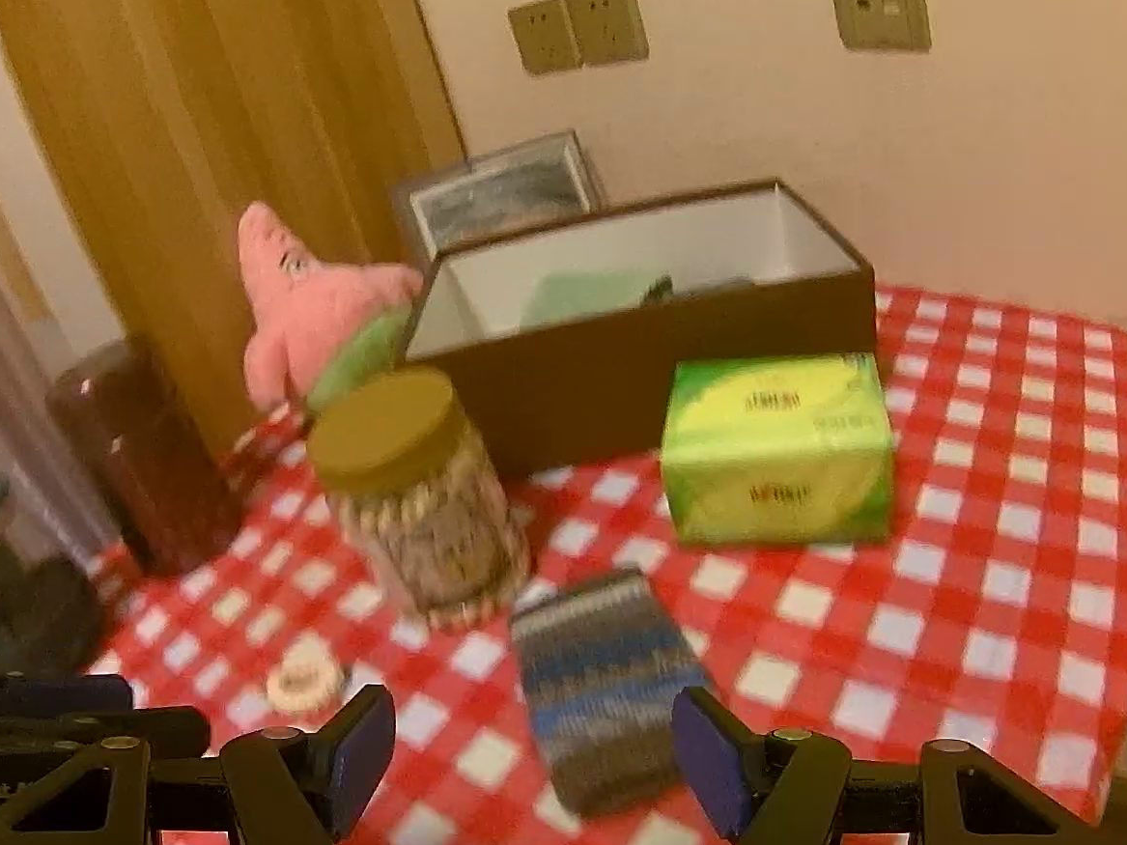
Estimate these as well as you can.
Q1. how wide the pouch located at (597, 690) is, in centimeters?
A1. ~9.6 cm

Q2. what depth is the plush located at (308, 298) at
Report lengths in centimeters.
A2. ~63.8 cm

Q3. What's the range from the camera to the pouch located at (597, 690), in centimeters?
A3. ~36.3 cm

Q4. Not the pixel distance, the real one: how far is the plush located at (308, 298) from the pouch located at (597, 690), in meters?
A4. ~0.476 m

